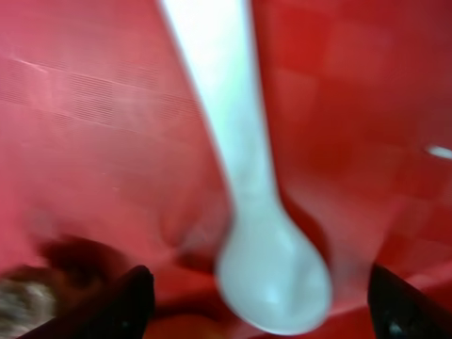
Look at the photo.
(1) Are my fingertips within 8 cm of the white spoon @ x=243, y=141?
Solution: Yes
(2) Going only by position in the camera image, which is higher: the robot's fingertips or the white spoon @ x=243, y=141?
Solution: The white spoon @ x=243, y=141
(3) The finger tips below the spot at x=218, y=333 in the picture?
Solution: No
